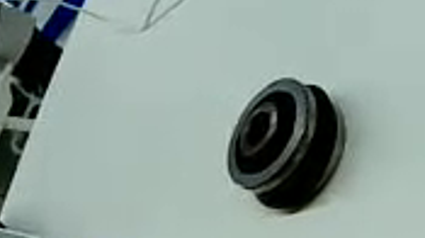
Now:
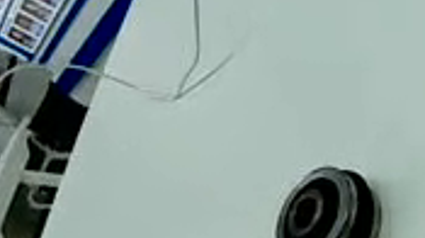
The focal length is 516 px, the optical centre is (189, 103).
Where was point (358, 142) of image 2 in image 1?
[320, 62]
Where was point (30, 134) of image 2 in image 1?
[13, 81]
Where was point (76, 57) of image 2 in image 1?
[62, 4]
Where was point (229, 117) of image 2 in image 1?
[194, 43]
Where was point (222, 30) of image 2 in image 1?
out of view
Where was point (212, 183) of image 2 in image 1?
[173, 111]
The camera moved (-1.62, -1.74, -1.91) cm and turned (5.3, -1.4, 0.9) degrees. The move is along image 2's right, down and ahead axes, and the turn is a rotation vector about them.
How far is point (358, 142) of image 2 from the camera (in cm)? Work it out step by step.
Match in image 1: (320, 62)
Lens distortion: too large to triangulate
Depth by eye ≈ 21.6 cm
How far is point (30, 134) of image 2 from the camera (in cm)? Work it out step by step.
Match in image 1: (13, 81)
Lens distortion: too large to triangulate
Depth by eye ≈ 222.7 cm
